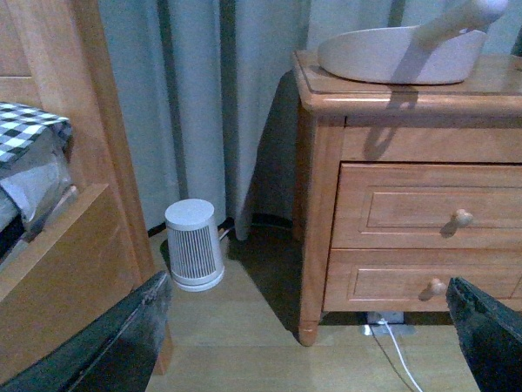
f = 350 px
(1) Which way is the black-and-white checked cloth at <30, 122> from the fingertips, left or right, and how far, in centimeters?
Solution: 25.6 left
(2) How much reach is still needed along the approach axis to get level with the black-and-white checked cloth at <30, 122>, in centimeters? Just the number.
Solution: 26.6
